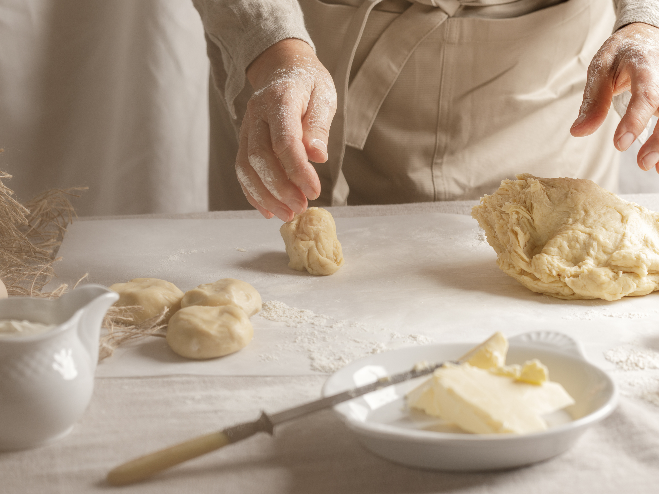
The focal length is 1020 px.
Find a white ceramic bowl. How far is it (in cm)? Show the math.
Location: (468, 448)
Endpoints: (340, 415), (617, 398)
Apparent size = sqrt((617 - 340)^2 + (415 - 398)^2) = 278 px
Real size ≈ 18.0 cm
Depth = focal length * real size / apparent size = 1020 * 18.0 / 278 = 66.0 cm
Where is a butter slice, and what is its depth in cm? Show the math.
Location: (490, 400)
Endpoints: (410, 398), (572, 404)
Apparent size = sqrt((572 - 410)^2 + (404 - 398)^2) = 162 px
Real size ≈ 10.3 cm
Depth = focal length * real size / apparent size = 1020 * 10.3 / 162 = 64.9 cm
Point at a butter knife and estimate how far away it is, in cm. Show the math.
Location: (243, 433)
Endpoints: (106, 480), (442, 363)
Apparent size = sqrt((442 - 106)^2 + (480 - 363)^2) = 356 px
Real size ≈ 22.5 cm
Depth = focal length * real size / apparent size = 1020 * 22.5 / 356 = 64.5 cm
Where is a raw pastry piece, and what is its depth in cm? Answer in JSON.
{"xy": [582, 240], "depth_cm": 96.8}
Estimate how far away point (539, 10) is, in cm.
128.5
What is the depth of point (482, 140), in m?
1.337
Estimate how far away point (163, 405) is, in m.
0.746
